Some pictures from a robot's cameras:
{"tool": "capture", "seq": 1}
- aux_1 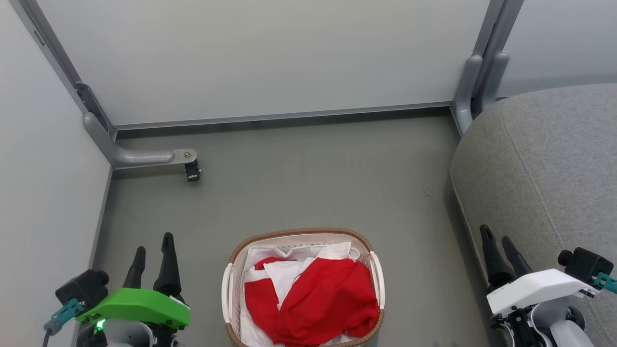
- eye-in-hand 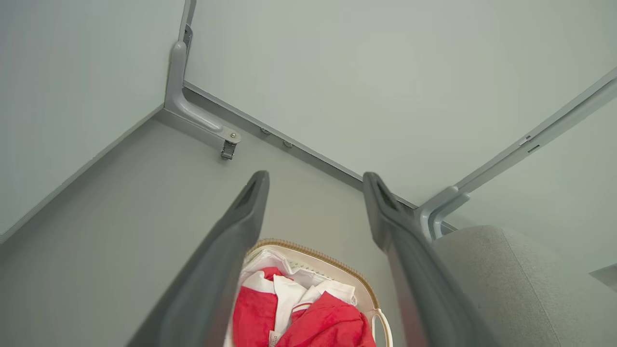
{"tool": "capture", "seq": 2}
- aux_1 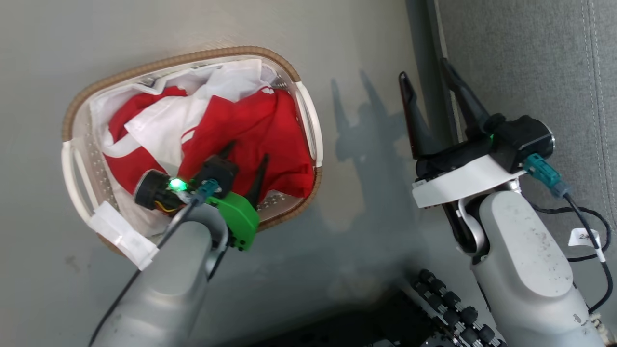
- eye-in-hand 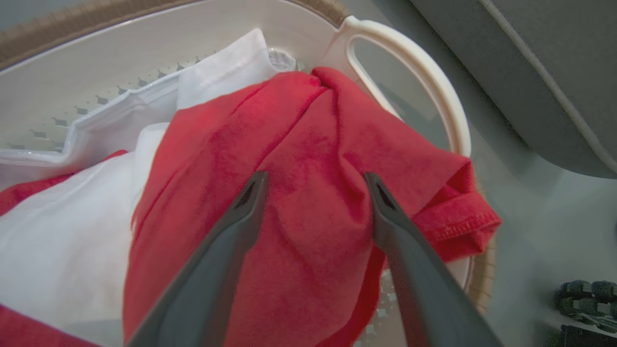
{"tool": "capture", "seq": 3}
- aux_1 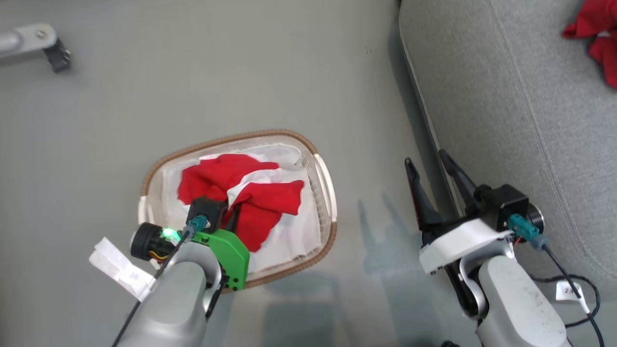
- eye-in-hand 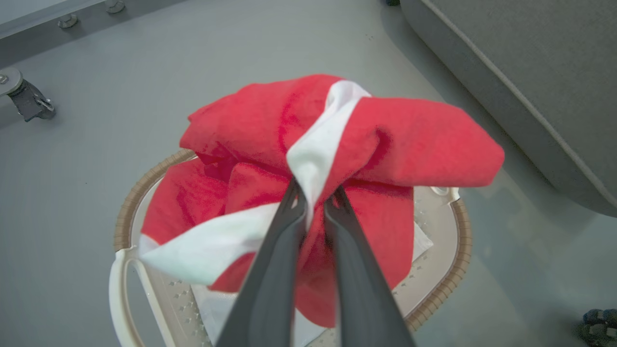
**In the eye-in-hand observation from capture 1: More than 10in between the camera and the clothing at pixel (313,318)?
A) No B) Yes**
B) Yes

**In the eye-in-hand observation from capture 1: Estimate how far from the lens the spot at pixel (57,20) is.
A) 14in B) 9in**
B) 9in

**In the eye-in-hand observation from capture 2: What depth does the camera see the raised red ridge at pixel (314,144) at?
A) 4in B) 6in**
A) 4in

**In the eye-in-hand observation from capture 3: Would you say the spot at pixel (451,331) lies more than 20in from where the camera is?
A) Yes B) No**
B) No

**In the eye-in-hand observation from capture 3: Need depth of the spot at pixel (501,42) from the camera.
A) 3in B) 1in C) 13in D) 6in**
C) 13in

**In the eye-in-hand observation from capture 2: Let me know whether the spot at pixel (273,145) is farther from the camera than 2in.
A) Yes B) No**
A) Yes

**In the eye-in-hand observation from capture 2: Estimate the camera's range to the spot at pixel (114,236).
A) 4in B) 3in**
A) 4in

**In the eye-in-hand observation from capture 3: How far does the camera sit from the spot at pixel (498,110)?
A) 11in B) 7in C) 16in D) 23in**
C) 16in

